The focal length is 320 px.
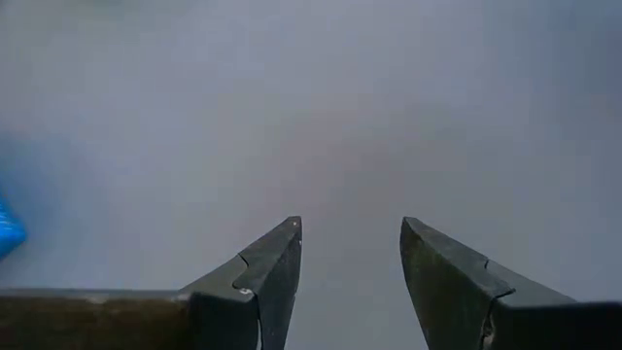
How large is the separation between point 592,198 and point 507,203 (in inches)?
2.67

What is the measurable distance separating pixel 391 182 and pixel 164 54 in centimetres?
22.9

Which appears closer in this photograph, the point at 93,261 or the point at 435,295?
the point at 435,295

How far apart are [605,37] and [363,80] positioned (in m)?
0.202

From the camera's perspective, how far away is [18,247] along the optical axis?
11.04 inches

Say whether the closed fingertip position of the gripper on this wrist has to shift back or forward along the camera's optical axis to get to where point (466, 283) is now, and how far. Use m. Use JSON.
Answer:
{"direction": "back", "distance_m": 0.047}

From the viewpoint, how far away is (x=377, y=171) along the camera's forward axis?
0.265m

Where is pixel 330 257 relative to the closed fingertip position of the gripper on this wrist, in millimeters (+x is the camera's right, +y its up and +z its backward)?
(4, -47, -155)

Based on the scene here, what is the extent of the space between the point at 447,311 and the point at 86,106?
331mm

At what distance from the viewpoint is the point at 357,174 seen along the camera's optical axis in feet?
0.872

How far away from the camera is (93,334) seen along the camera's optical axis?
3.6 cm

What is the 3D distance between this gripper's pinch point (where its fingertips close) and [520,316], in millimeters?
67

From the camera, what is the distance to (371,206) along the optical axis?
26.4 centimetres

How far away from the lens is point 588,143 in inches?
10.09

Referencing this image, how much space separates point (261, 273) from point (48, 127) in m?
0.323

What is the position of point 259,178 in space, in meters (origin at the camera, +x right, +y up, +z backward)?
(-0.046, 0.000, -0.270)

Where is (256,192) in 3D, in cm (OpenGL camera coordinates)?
(-5.0, -1.3, -27.0)

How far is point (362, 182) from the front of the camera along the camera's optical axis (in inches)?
10.44

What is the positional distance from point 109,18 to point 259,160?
0.627 feet

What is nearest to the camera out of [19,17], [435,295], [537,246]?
[435,295]

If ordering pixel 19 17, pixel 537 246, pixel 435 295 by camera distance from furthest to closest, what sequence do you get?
pixel 19 17 → pixel 537 246 → pixel 435 295

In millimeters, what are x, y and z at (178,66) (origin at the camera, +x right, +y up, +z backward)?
(-120, 99, -278)

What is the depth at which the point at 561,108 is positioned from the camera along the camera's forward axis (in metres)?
0.258

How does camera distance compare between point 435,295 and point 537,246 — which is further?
point 537,246

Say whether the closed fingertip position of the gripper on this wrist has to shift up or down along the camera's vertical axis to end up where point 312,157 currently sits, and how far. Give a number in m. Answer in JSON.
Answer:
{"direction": "up", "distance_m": 0.037}

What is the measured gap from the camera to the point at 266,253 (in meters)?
0.076

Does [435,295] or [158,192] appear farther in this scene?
[158,192]
